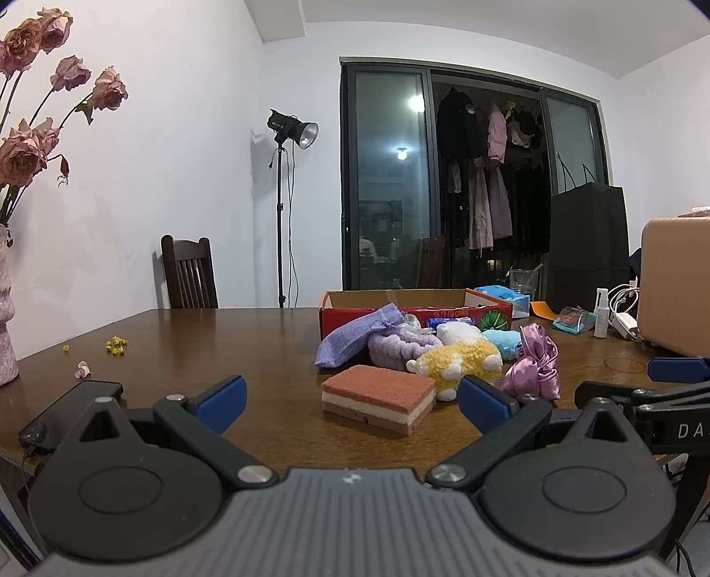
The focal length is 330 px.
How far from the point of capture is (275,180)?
6.654ft

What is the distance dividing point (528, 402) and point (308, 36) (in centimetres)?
269.8

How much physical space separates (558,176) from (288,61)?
222.4 centimetres

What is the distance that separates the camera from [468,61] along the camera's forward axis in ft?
6.36

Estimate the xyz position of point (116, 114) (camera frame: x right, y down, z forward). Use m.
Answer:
(-0.641, -0.493, 0.622)

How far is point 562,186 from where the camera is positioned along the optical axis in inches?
84.56

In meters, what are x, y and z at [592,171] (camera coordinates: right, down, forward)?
(2.033, -1.065, 2.133)

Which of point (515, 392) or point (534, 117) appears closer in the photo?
point (515, 392)

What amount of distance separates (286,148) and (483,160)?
190.0 centimetres

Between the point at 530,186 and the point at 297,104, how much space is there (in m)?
2.57

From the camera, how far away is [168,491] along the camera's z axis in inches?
1.90

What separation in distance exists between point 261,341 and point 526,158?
140.60 inches

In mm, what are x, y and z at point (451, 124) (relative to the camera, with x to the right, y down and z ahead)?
(884, -1557, 2605)

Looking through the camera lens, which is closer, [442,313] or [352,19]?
[442,313]

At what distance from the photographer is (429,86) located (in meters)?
2.04

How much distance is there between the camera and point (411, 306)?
726 millimetres

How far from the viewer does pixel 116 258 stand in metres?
0.73

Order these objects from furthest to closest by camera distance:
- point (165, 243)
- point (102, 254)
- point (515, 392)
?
point (165, 243) → point (102, 254) → point (515, 392)

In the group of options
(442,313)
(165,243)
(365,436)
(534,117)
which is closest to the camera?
(365,436)

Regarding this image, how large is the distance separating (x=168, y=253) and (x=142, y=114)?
18.02 inches

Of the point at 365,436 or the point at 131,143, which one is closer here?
the point at 365,436

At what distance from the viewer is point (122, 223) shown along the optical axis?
73.9cm

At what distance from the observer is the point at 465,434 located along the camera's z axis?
0.867 ft
